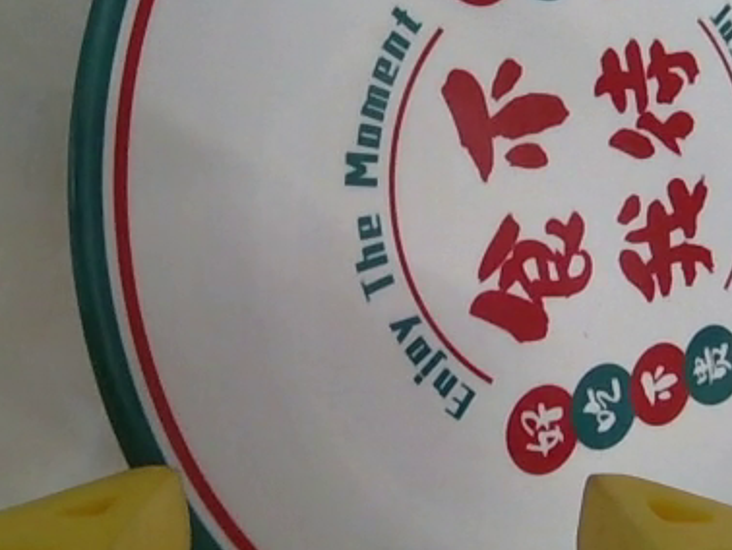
camera to the surface at (2, 212) distance pls
No need to be exact. Tell me briefly. Answer: It's about 130 mm away.
What depth would a depth sensor at the camera report for the surface at (297, 167)? No need to be exact. Tell me briefly. Answer: About 128 mm.
Estimate how far from the lens the surface at (407, 10) is. No need to be exact. Tell me briefly. Answer: It's roughly 133 mm from the lens.
How far from the camera would you say the surface at (700, 134) is? No need to be exact. Tell me briefly. Answer: Somewhere near 157 mm.
how far the surface at (407, 409) from the surface at (407, 10)
No need to be exact. Tell me briefly. Answer: Roughly 72 mm.
Guess how far the surface at (457, 498) is from the lens. No need to be exact. Tell me briefly. Answer: That's 143 mm.
Estimate the real-world distance between the surface at (297, 167) and the surface at (457, 498). No need to be exact. Tell me briefly. Answer: Straight line: 68 mm.
